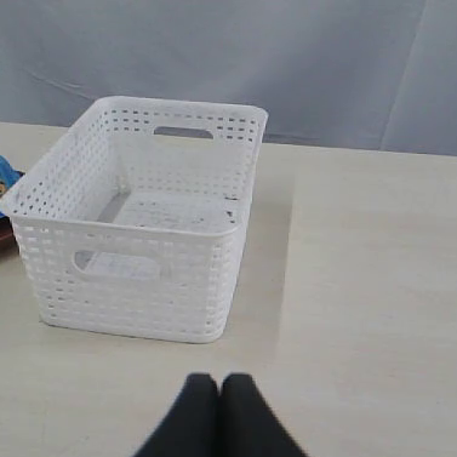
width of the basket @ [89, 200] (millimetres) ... 147
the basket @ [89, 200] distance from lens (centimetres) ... 49.1
